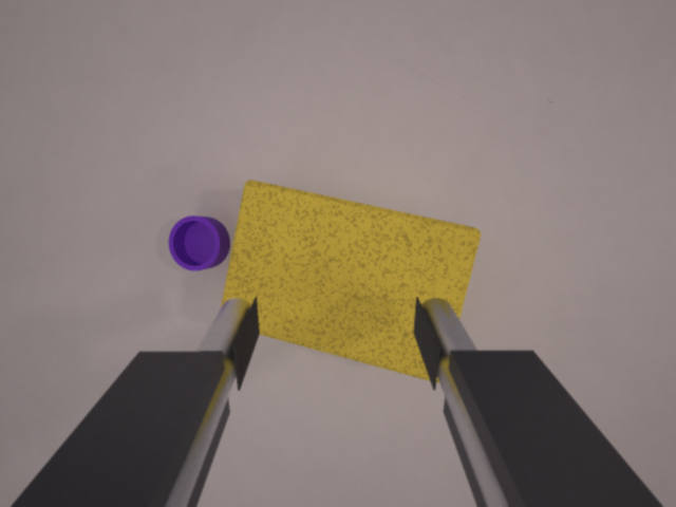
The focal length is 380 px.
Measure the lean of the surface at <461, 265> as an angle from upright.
90°
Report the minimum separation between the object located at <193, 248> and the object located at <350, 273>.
0.6 inches
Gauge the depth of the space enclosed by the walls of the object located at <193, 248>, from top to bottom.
0.4 inches
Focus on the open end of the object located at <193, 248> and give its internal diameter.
1.0 inches
